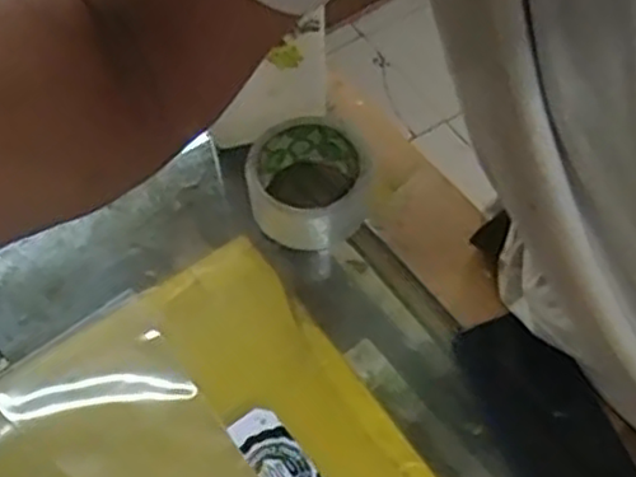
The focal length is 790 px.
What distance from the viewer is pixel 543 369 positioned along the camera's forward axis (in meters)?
0.544

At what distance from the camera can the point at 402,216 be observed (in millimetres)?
618

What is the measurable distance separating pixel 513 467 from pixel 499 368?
6.7cm

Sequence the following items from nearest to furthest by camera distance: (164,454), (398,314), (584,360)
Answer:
(584,360) → (164,454) → (398,314)

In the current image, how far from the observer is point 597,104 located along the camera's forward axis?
0.903 ft

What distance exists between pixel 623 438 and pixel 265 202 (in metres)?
0.300

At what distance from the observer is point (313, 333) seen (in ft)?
1.979

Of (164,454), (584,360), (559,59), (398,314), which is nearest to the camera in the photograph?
(559,59)

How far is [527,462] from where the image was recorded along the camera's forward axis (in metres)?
0.516

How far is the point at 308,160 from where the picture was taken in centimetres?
63.6

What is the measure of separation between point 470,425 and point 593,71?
0.319 metres

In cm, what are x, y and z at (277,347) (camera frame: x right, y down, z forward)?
(-2.9, 8.1, 58.4)

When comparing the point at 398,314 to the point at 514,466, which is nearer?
the point at 514,466

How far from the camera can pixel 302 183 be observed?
25.36 inches

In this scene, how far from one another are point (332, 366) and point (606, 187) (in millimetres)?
330

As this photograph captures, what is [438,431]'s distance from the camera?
85.1 cm

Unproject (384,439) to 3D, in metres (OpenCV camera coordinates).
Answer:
(0.048, 0.146, 0.573)

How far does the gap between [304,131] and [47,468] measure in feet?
0.999

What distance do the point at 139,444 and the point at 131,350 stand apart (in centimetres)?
6.4

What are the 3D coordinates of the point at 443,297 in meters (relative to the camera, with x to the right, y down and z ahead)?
(0.092, 0.043, 0.582)

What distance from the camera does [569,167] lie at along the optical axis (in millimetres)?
314

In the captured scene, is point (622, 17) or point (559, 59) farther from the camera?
point (559, 59)
